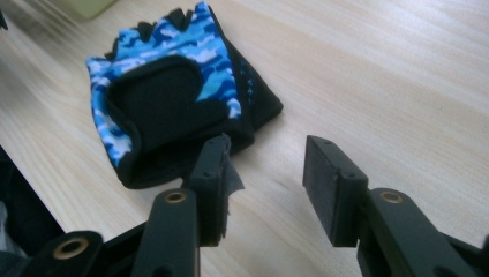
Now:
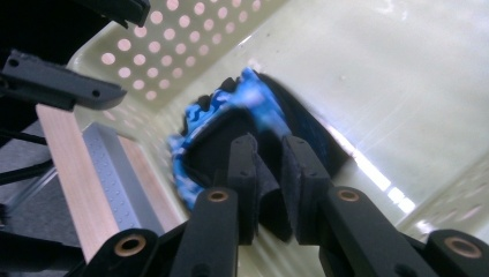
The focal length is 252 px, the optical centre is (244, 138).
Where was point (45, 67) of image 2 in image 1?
moved
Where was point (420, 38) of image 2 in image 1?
out of view
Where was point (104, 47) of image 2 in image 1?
out of view
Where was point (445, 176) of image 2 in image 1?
out of view
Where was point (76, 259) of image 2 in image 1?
out of view
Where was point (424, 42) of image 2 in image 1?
out of view
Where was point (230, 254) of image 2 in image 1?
on the gripper
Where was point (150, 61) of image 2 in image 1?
out of view
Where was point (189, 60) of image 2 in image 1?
out of view
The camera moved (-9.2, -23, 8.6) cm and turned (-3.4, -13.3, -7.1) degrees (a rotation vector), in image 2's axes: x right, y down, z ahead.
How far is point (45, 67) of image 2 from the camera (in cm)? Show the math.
Match in image 1: it moved, so can't triangulate
Depth ≈ 9.9 cm
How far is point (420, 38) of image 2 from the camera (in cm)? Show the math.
Match in image 1: out of view, so can't triangulate
Depth ≈ 18.1 cm
